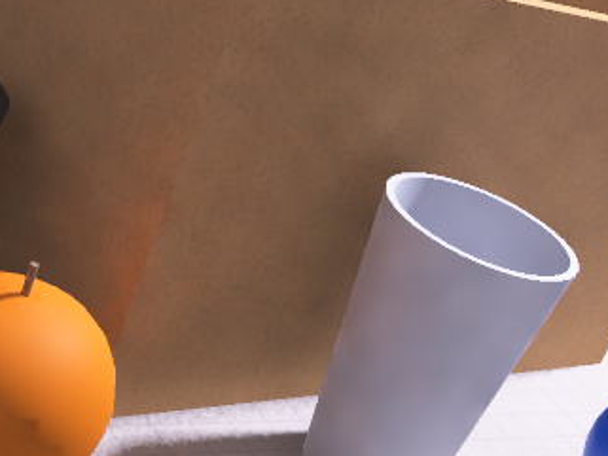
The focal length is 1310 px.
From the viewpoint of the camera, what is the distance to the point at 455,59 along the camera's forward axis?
45.7 cm

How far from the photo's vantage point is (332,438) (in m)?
0.453

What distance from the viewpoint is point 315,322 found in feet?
1.608

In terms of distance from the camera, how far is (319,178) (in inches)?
17.65

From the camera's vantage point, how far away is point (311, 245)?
46.5cm

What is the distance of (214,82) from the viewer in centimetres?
39.7
